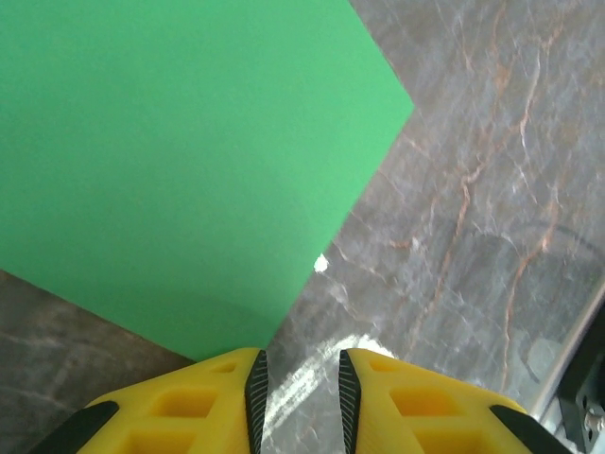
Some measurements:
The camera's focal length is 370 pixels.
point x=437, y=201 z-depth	131 mm
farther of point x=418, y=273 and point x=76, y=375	point x=418, y=273
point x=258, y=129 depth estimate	87 mm
